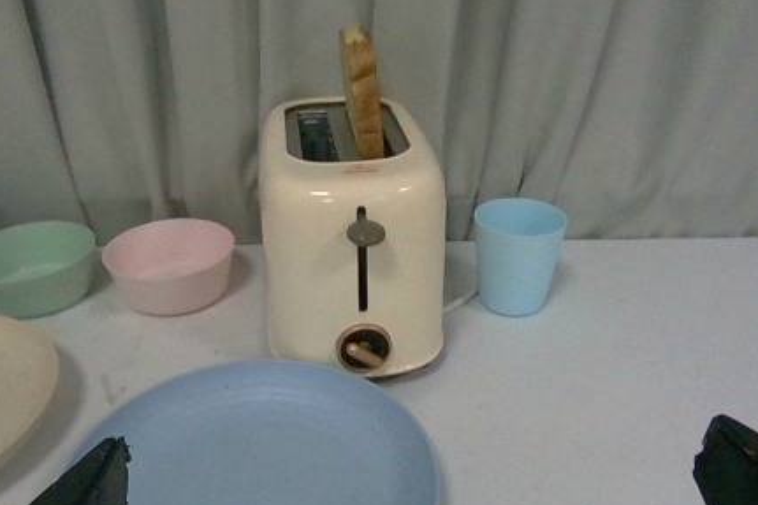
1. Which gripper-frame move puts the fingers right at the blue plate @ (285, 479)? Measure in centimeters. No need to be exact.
Left: 4cm, down: 26cm, forward: 24cm
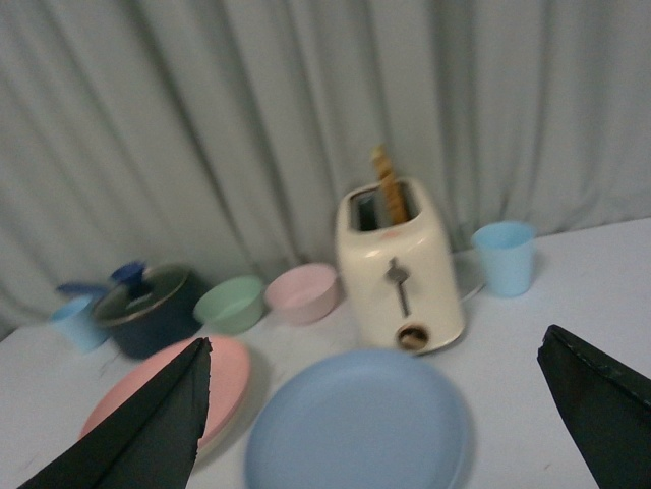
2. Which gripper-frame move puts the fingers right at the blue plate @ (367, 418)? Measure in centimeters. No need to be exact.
Right: 4cm, down: 31cm, forward: 21cm
